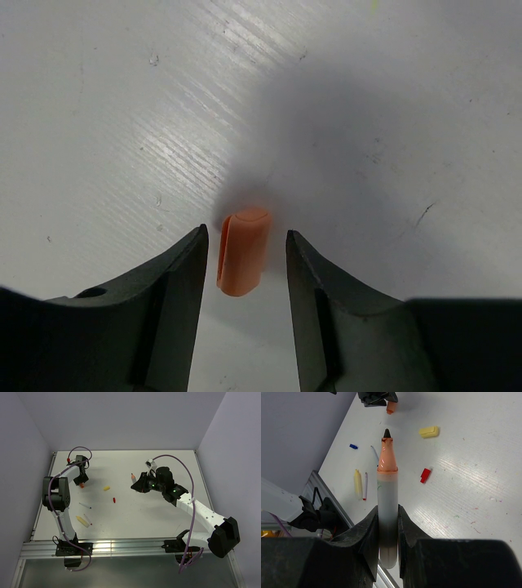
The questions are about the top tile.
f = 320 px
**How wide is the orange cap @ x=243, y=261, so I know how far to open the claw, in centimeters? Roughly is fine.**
approximately 2 centimeters

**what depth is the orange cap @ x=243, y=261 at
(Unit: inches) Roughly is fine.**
approximately 6 inches

